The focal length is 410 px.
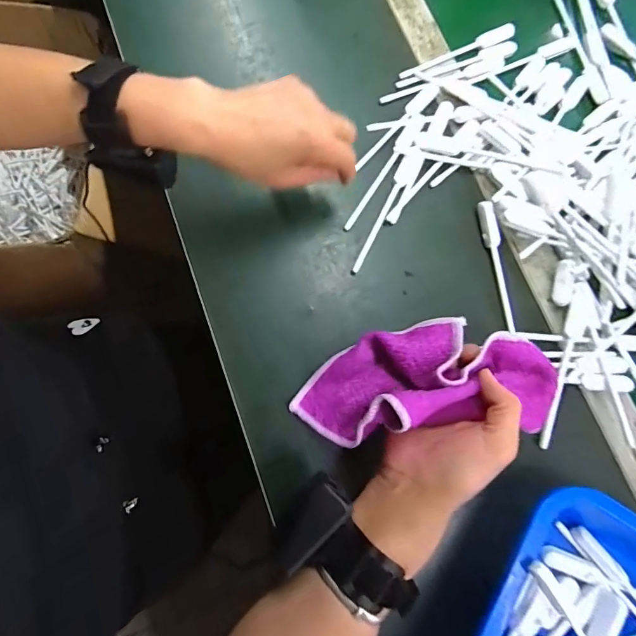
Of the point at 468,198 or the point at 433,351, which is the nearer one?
the point at 433,351

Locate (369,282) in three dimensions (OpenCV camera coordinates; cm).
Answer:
(4.4, -3.6, 40.0)

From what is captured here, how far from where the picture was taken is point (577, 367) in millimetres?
409

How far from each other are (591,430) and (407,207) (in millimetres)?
420

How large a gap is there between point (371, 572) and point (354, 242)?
0.27m

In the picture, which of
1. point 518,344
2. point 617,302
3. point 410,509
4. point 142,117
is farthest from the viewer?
point 617,302

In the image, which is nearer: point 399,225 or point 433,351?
point 433,351

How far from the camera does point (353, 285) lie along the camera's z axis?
0.40 meters

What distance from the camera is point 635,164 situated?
1.476 feet

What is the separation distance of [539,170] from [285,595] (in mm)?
430

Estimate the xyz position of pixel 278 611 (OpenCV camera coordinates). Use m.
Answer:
(-0.033, 0.217, 0.321)

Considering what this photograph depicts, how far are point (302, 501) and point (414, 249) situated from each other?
0.25 meters

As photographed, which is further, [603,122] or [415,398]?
[603,122]

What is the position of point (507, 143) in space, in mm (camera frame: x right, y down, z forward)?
(182, -175, 428)

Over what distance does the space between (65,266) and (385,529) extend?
1.572 ft

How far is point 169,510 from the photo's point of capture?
1.480ft

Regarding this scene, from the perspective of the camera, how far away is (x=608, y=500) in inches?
13.97

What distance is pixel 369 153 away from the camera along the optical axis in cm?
41.5

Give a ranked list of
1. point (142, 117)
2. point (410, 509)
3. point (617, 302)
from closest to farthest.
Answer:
point (142, 117) < point (410, 509) < point (617, 302)

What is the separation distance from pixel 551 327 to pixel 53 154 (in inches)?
32.82

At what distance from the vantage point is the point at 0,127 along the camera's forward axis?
0.27 metres

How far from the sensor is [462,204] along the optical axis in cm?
42.9

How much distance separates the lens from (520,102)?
0.45m
